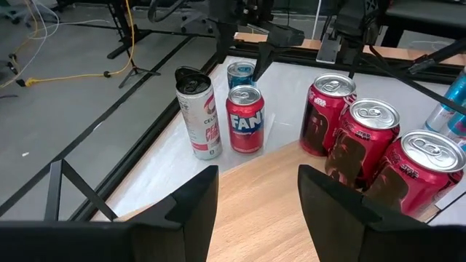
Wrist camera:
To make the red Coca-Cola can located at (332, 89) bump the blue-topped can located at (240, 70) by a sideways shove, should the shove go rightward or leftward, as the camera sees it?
leftward
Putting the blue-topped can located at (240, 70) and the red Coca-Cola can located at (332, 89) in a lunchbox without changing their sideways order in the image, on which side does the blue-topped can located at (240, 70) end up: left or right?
left
